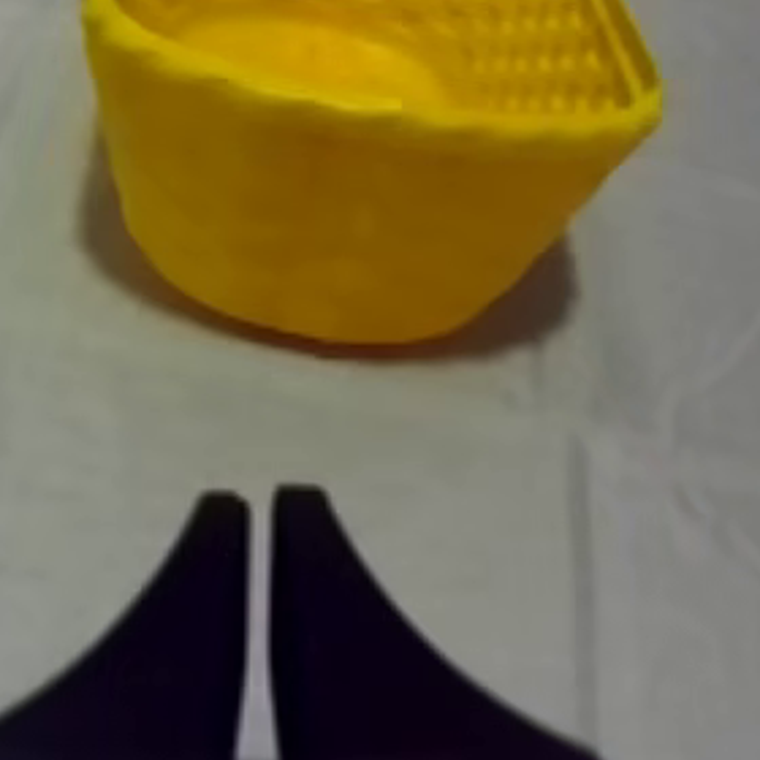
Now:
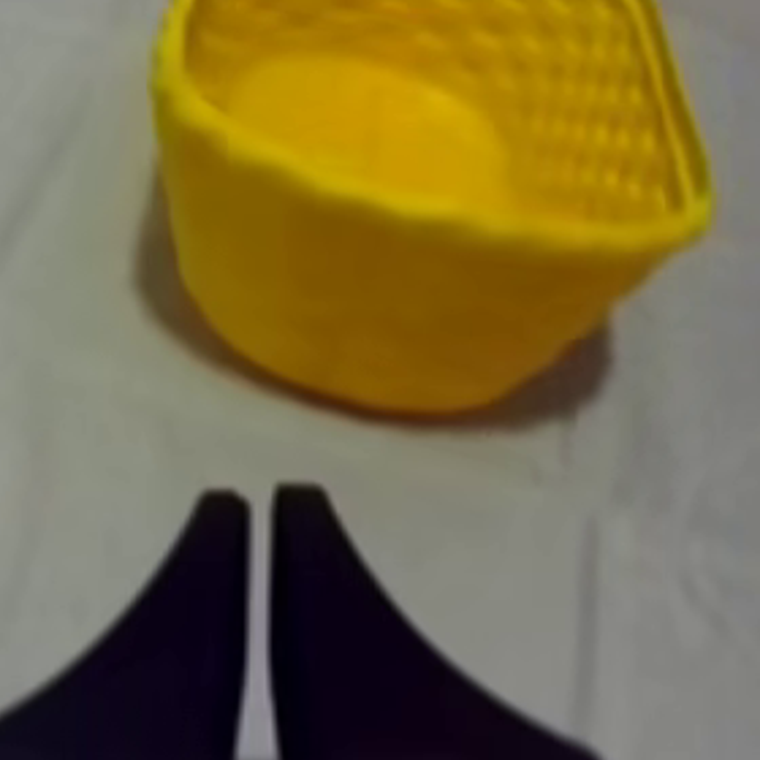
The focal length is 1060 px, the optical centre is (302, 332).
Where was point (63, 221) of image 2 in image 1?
[3, 188]
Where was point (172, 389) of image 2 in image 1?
[123, 341]
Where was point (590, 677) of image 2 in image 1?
[590, 604]
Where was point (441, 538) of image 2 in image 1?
[416, 472]
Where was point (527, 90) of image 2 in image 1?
[466, 35]
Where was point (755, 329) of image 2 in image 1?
[721, 255]
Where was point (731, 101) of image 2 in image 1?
[674, 45]
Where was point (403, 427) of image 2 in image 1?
[366, 364]
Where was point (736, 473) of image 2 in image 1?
[718, 393]
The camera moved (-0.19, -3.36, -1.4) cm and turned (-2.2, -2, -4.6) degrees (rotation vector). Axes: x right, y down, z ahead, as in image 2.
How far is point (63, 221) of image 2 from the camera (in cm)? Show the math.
In image 1: (3, 188)
Lens distortion: too large to triangulate
Depth by eye ≈ 39.2 cm
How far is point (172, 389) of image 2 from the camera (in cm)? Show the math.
In image 1: (123, 341)
Lens distortion: small
With the camera's turn undone = (123, 341) rotated by (2.2, 2, 4.6) degrees = (162, 288)
Disparity in y = 288 - 389 = -101 px
Pixels from centre = 288 - 332 = -44 px
Depth = (focal length * move down - pixels from centre * move ahead) / disparity = (1060 * (-3.36) - (-44) * (-1.4)) / (-101) = (-3561.6 - 61.6) / (-101) = -3623.2 / (-101) = 35.9 cm
